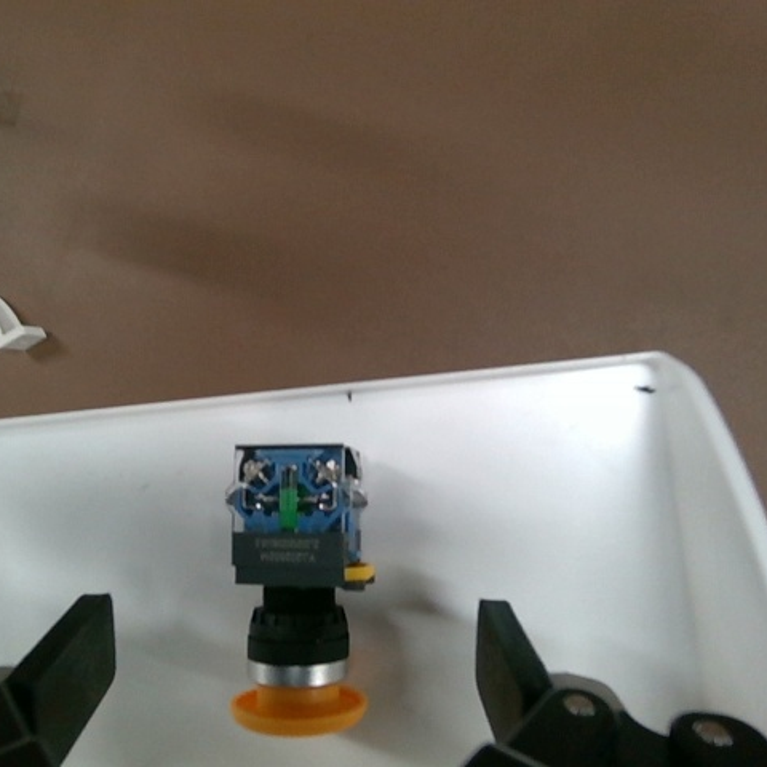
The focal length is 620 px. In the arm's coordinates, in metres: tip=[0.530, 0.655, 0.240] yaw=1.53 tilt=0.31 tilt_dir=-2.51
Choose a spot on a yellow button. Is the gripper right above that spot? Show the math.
Yellow button: at (293, 614)
Spot straight below the gripper: (314, 598)
Offset right in the picture ≈ -0.006 m
Offset up in the picture ≈ -0.005 m
Picture right, in the arm's axes = (cos(yaw), sin(yaw)) = (cos(1.53), sin(1.53)) = (0.041, 0.999)
Picture up, in the arm's axes = (-sin(yaw), cos(yaw)) = (-0.999, 0.041)
Move = offset right · picture right + offset up · picture up = -0.006 · (0.041, 0.999) + (-0.005) · (-0.999, 0.041) = (0.005, -0.006) m
New position = tip + move = (0.530, 0.655) + (0.005, -0.006) = (0.535, 0.649) m
Length of the move = √(0.005² + (-0.006)²) = 0.008 m
Lined up (within 0.02 m)? 0.008 < 0.02, so yes
